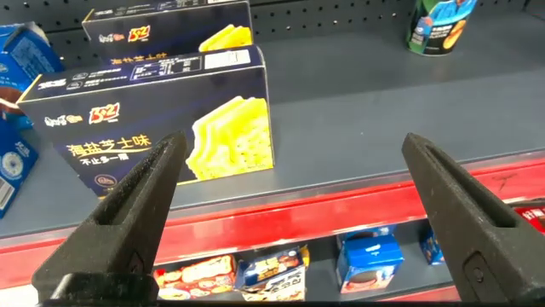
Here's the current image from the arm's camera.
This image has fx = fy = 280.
<question>For this photo, is pixel (251, 240) or pixel (118, 121) closer to the camera?</question>
<answer>pixel (118, 121)</answer>
<question>Now find how far the dark blue cracker box near (162, 119) is from pixel (211, 95).</question>
<answer>4.0 cm</answer>
